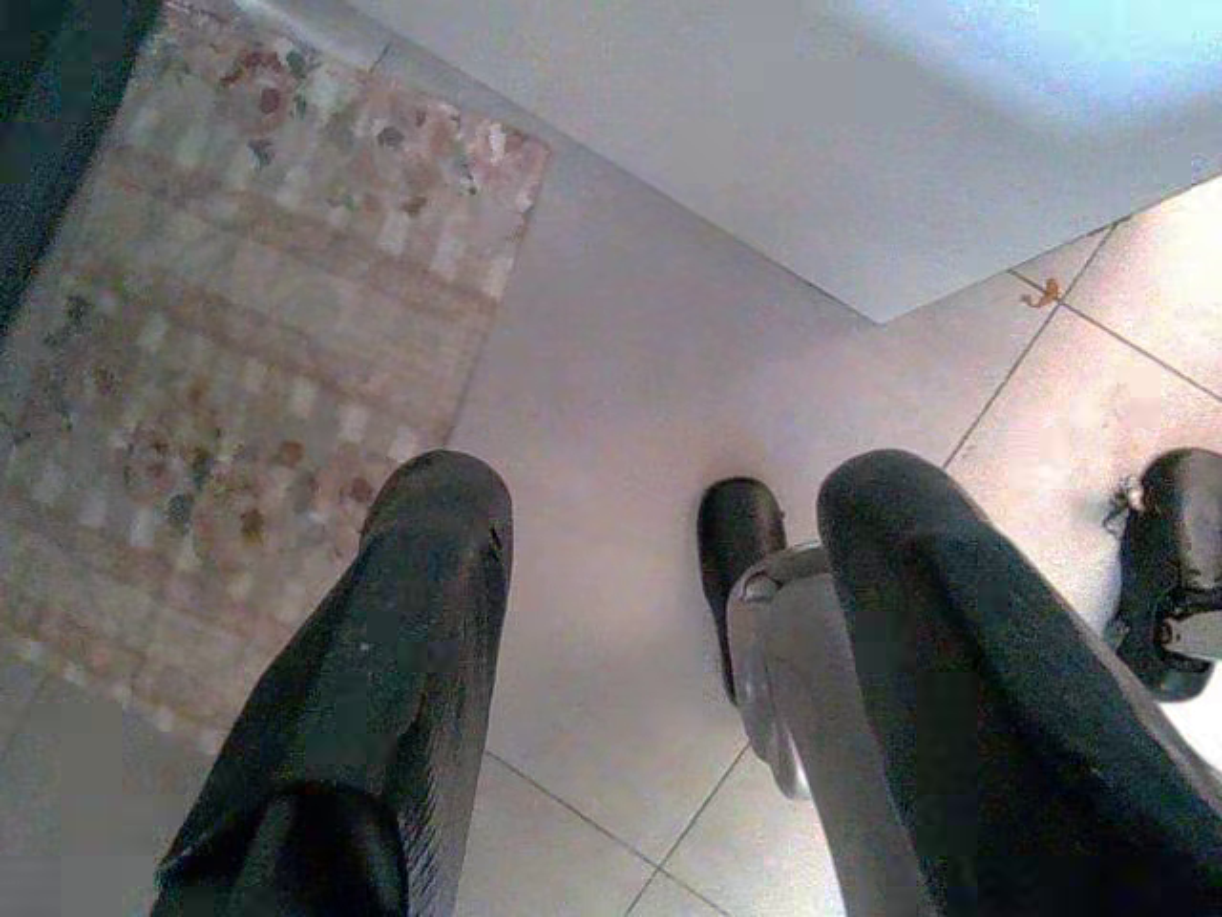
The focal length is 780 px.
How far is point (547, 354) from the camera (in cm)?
62.7
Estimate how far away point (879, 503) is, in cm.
9.0
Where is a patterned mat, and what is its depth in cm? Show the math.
Location: (210, 363)
Edge pixels: (88, 685), (375, 72)
Size in the image = √((375 - 88)² + (685 - 72)²) = 677 px
Actual size ≈ 58.9 cm
Depth = focal length · actual size / size in the image = 780 · 58.9 / 677 = 67.9 cm
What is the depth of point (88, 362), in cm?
66.8
